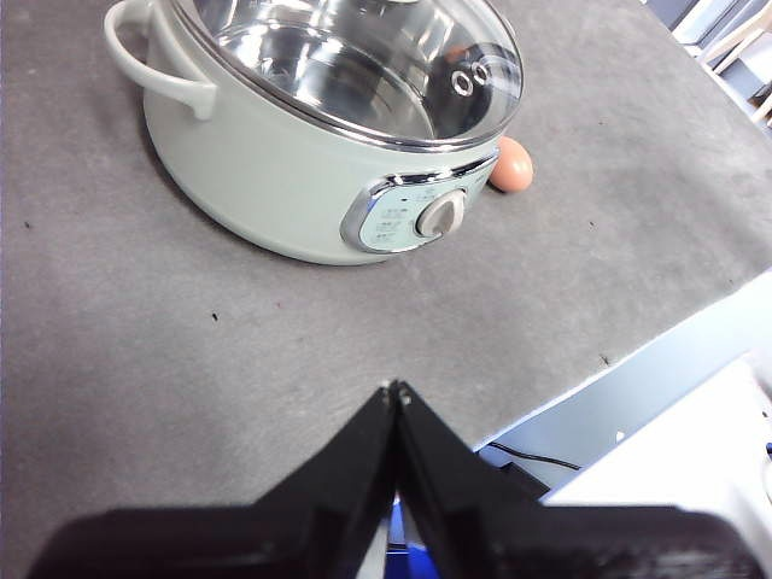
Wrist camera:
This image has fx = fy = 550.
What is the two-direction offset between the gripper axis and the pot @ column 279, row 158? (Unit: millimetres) left 64 mm / up 34 mm
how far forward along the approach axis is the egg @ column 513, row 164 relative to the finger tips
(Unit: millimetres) 414 mm
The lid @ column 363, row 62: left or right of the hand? left
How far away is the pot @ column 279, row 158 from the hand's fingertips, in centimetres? 20.7 cm
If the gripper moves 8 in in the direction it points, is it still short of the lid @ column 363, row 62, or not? yes
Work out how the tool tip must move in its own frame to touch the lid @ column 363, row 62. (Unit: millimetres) left 27 mm / up 90 mm / forward 387 mm
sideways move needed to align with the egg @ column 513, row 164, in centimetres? right 11.2 cm
